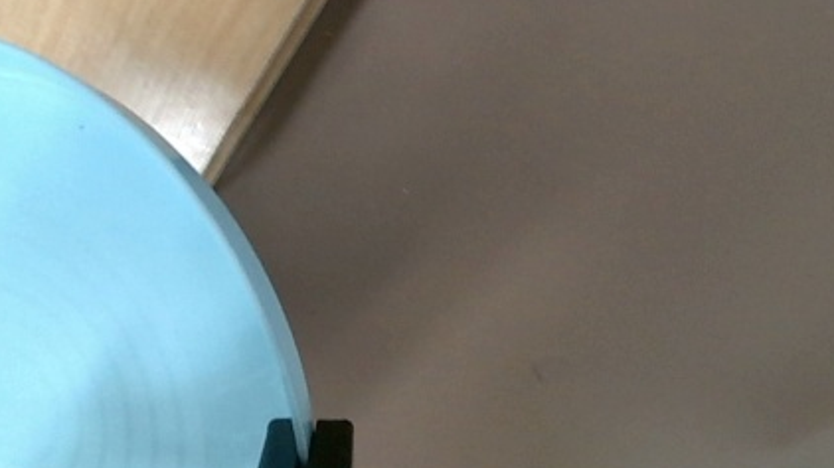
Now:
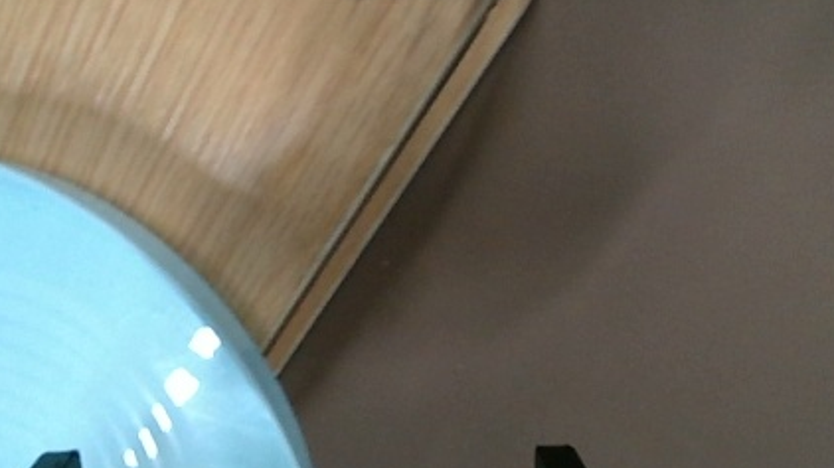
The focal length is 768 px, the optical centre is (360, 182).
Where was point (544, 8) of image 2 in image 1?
out of view
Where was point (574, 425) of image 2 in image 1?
[466, 147]
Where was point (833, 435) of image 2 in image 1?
[637, 144]
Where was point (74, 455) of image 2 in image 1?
on the gripper
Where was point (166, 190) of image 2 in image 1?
out of view
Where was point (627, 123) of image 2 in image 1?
out of view
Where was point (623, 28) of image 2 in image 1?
out of view
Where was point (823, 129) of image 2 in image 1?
out of view
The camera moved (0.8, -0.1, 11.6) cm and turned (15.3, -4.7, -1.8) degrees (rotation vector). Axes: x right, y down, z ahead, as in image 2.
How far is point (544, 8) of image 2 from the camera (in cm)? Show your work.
Same point in image 1: out of view, so can't triangulate
Depth ≈ 28.3 cm
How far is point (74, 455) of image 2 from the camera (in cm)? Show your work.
Same point in image 1: it moves with the camera, so can't triangulate
Depth ≈ 14.5 cm
